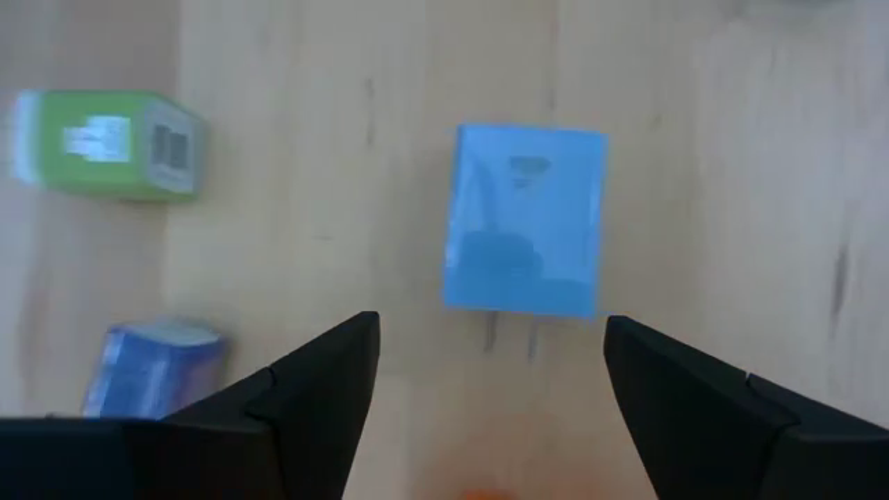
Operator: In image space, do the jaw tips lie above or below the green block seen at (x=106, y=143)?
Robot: Below.
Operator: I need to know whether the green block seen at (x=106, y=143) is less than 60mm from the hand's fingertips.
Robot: No.
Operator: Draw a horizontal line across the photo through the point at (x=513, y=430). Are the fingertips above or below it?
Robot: Above.
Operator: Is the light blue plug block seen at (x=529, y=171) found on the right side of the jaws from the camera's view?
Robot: Yes.
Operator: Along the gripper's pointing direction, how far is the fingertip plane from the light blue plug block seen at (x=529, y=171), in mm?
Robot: 35
